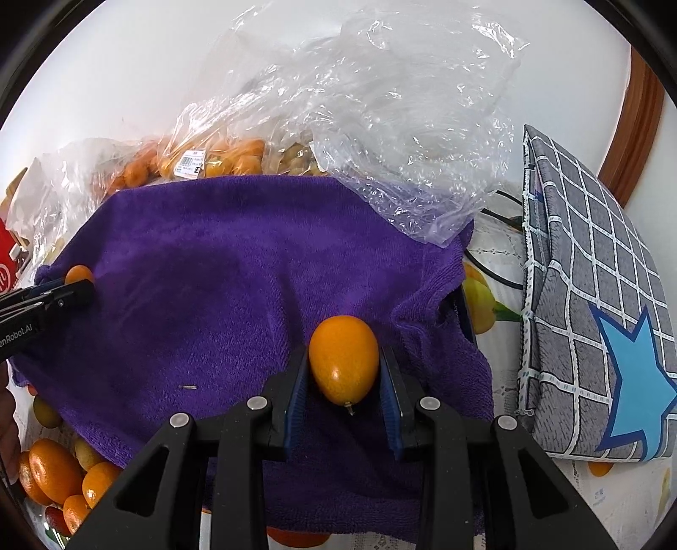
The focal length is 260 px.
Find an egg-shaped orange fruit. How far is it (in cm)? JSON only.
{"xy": [344, 346], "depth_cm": 10.4}
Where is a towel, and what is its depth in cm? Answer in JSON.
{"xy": [217, 276], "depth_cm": 16.2}
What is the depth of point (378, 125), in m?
0.190
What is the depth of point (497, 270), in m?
0.186
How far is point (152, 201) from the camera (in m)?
0.194
